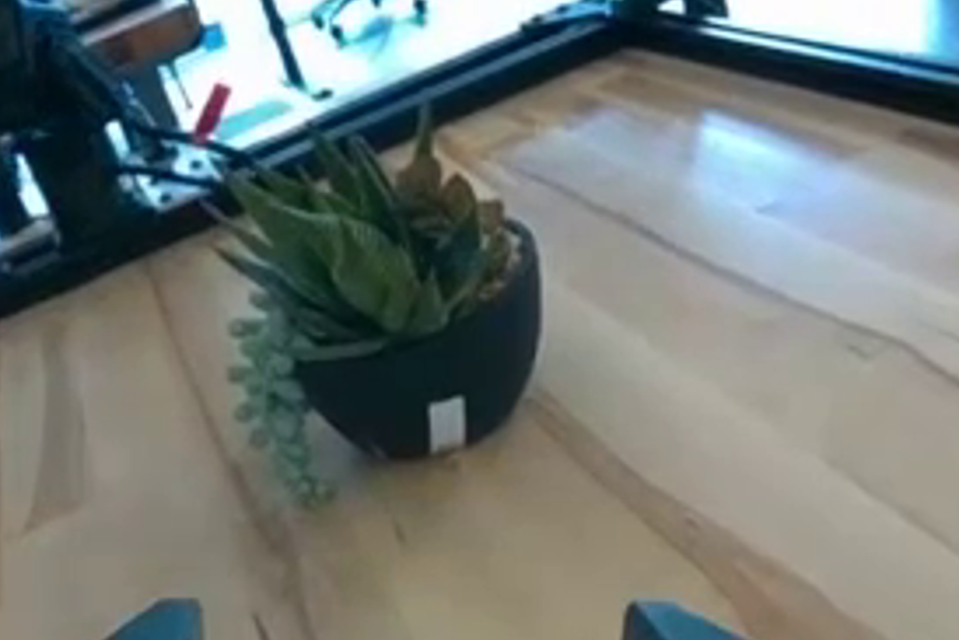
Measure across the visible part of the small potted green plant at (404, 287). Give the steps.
True span ≈ 10.8 cm
Edge pixels: (240, 349), (532, 241)
Span in the image = √((532 - 240)² + (349 - 241)²) = 311 px
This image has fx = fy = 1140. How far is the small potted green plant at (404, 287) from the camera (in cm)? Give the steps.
Depth = focal length × true span / span in the image = 1140 × 10.8 / 311 = 39.6 cm
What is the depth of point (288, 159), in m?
0.75
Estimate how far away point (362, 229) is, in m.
0.36
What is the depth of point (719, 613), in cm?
30.6
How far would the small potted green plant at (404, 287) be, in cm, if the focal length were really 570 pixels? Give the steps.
Depth = focal length × true span / span in the image = 570 × 10.8 / 311 = 19.8 cm
